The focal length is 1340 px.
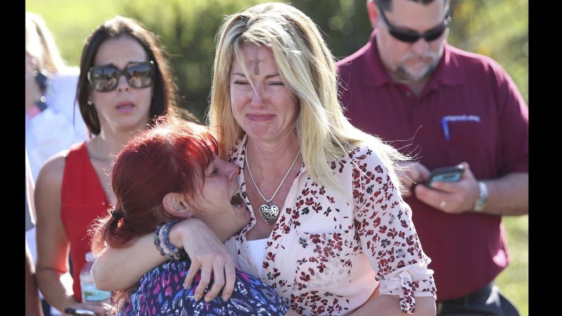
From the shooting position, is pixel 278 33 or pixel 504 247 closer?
pixel 278 33

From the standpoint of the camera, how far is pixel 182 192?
176 inches

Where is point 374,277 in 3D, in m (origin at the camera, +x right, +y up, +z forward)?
(0.33, -0.43, 4.81)

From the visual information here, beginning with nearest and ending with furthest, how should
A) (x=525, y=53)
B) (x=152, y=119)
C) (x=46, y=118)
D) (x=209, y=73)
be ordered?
(x=152, y=119) → (x=46, y=118) → (x=209, y=73) → (x=525, y=53)

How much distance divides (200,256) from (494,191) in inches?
108

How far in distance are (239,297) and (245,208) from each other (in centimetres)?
72

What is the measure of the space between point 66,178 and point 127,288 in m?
1.74

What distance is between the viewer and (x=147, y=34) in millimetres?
6541

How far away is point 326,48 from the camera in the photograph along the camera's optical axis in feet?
16.0

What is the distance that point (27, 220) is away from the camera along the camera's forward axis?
618cm

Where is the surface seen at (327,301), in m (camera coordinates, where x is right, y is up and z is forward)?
(0.16, -0.49, 4.61)

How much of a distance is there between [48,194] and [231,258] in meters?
2.14

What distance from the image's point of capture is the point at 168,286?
166 inches

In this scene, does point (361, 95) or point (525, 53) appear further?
point (525, 53)

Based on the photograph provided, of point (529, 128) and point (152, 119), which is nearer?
point (529, 128)

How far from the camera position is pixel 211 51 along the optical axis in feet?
43.6

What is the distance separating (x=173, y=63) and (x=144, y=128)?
6944 mm

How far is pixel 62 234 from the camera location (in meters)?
6.24

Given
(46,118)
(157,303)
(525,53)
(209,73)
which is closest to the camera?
(157,303)

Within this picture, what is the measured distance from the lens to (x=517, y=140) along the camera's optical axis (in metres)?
6.81

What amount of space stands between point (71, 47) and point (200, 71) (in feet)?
21.8

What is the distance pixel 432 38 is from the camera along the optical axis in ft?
22.5

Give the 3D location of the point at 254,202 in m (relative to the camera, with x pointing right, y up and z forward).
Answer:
(-0.10, -0.16, 4.91)
